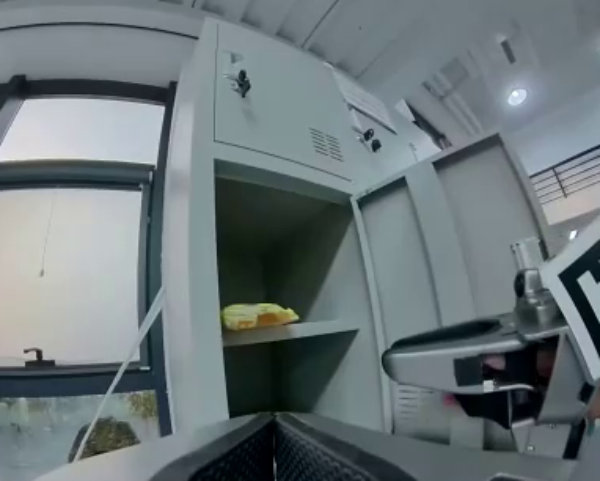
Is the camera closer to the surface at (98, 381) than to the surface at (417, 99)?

yes

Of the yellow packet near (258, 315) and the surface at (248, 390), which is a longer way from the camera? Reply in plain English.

I'd go with the surface at (248, 390).

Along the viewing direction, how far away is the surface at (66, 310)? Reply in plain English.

22.8 inches from the camera.

